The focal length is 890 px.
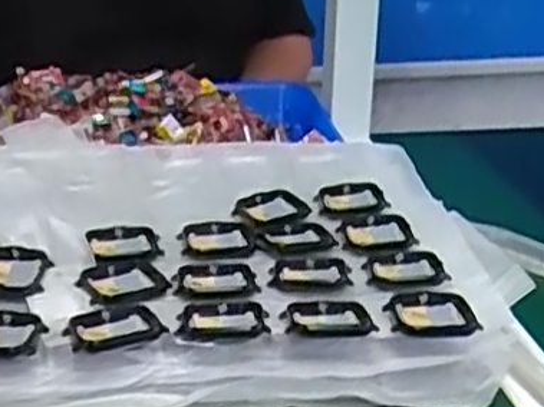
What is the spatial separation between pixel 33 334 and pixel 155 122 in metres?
0.307

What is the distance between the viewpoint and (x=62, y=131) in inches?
27.00

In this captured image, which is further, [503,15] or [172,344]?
[503,15]

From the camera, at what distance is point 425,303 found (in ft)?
1.599

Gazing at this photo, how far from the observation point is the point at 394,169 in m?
0.649

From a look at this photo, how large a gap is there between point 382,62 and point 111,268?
95.7 centimetres

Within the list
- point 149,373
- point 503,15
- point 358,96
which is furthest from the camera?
point 503,15

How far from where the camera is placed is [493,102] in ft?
5.073

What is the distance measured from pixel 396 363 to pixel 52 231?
0.720 feet

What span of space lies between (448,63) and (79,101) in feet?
2.704

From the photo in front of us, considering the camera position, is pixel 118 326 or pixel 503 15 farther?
pixel 503 15

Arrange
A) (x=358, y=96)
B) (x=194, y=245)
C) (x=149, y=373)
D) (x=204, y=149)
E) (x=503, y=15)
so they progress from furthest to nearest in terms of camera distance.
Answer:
(x=503, y=15) > (x=358, y=96) > (x=204, y=149) > (x=194, y=245) > (x=149, y=373)

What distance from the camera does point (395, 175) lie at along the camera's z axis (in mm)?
642

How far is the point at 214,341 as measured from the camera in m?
0.460

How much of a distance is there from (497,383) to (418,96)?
1.065 m

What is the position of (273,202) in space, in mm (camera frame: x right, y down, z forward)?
(1, 0, 592)

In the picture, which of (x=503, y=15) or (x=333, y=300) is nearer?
(x=333, y=300)

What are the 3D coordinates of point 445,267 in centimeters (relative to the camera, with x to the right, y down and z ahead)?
(10.3, 3.8, 52.3)

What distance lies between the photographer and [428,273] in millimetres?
521

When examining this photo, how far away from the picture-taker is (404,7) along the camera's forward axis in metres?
1.326

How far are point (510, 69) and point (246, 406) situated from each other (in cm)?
114.5

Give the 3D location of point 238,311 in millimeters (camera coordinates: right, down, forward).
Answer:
(-18, 59, 485)

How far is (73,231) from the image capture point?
54.4 cm
